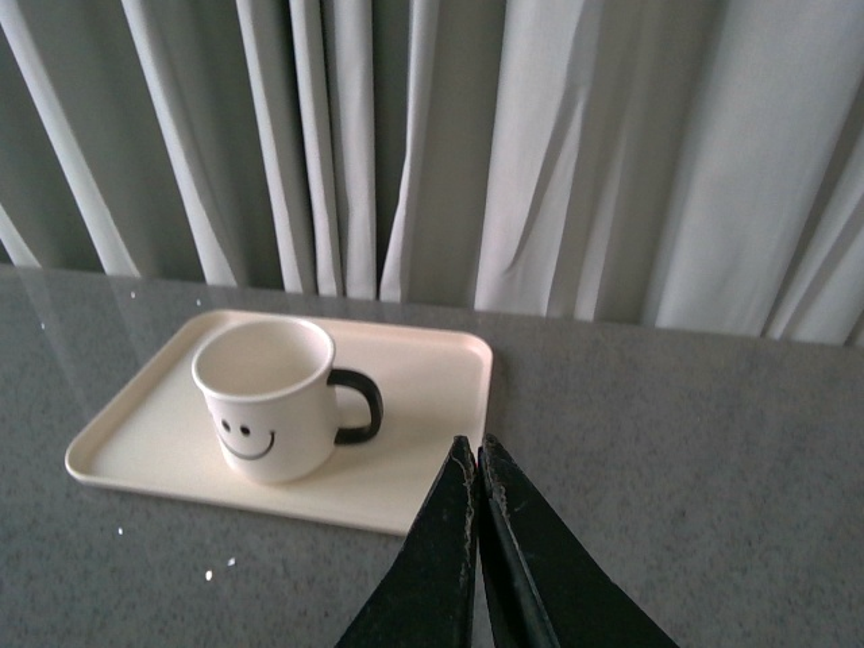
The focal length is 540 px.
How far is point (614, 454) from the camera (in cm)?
41.5
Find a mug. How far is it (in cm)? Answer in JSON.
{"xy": [259, 421], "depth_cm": 34.4}
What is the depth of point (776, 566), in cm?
33.6
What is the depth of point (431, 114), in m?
0.464
